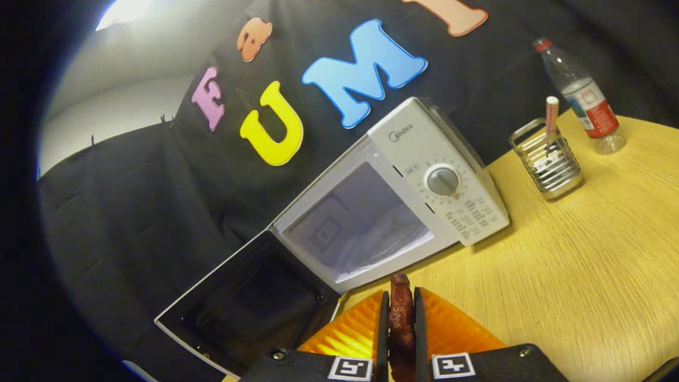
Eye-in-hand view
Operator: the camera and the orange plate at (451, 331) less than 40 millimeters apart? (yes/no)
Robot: No
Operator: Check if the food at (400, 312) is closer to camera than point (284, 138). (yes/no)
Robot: Yes
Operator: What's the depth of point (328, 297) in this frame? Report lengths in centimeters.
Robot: Estimated at 48.4 centimeters.
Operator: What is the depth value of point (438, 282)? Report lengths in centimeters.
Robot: Estimated at 32.0 centimeters.
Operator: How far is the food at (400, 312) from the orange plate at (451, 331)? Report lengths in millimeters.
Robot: It's about 30 millimeters.
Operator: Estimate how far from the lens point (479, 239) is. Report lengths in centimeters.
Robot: Looks like 30.6 centimeters.
